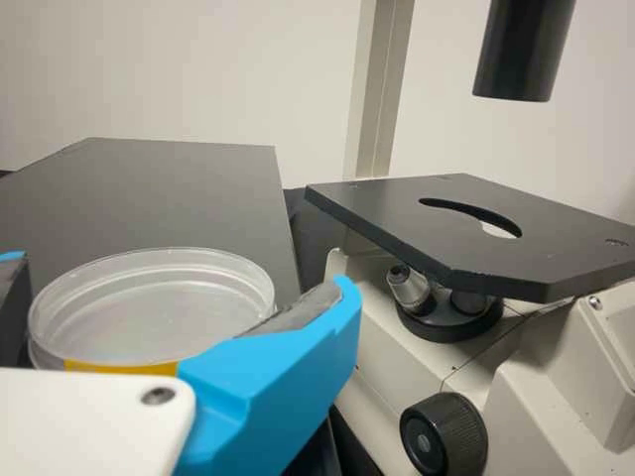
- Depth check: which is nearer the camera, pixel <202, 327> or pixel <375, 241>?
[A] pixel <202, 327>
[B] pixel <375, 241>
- A
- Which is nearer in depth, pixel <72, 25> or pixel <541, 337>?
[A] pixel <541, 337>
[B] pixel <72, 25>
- A
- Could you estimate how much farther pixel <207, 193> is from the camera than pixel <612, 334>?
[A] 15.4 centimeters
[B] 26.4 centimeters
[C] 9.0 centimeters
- A
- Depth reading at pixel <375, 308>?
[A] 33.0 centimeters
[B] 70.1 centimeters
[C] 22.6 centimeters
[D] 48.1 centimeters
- A
